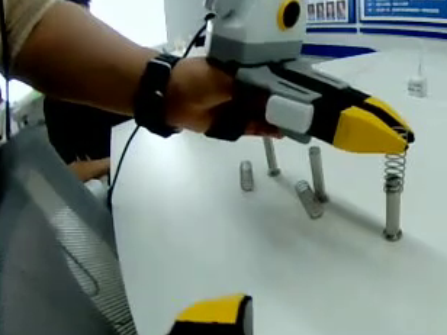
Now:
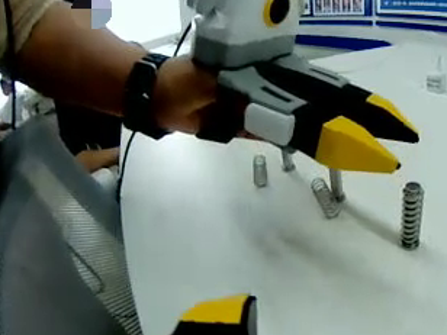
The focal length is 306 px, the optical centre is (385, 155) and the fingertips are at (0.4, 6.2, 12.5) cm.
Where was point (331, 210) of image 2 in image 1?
[315, 211]
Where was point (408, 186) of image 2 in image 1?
[391, 184]
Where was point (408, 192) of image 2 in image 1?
[391, 189]
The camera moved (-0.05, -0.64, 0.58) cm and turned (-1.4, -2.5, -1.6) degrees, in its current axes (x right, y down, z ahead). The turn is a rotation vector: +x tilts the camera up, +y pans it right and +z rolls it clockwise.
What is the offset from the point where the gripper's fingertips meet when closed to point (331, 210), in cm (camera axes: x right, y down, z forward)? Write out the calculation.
Same point in image 1: (315, 211)
Lens distortion: small
Without the rotation = (315, 211) rotated by (1.4, 2.5, 1.6) degrees = (328, 201)
Parallax in y = 201 - 210 = -9 px, too small to triangulate
Depth by eye ~ 27.7 cm
Right of the camera ~ -4.9 cm
Down from the camera ~ 5.2 cm
From the fingertips = (right, down, depth) - fingertips = (-4.9, 5.2, 27.7) - (0.4, 6.2, 12.5) = (-5.3, -1.0, 15.2) cm
Is that point where the fingertips would close? no
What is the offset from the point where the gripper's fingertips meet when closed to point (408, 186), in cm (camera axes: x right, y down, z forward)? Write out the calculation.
Same point in image 1: (391, 184)
Lens distortion: small
Without the rotation = (391, 184) rotated by (1.4, 2.5, 1.6) degrees = (404, 177)
Parallax in y = 177 - 186 = -9 px, too small to triangulate
Depth by eye ~ 21.9 cm
Right of the camera = (x - centre x) * depth / focal length = (408 - 385) * 21.9 / 306 = 1.6 cm
Down from the camera = (y - centre y) * depth / focal length = (186 - 155) * 21.9 / 306 = 2.2 cm
From the fingertips = (right, down, depth) - fingertips = (1.6, 2.2, 21.9) - (0.4, 6.2, 12.5) = (1.2, -4.0, 9.4) cm
Is that point where the fingertips would close? no
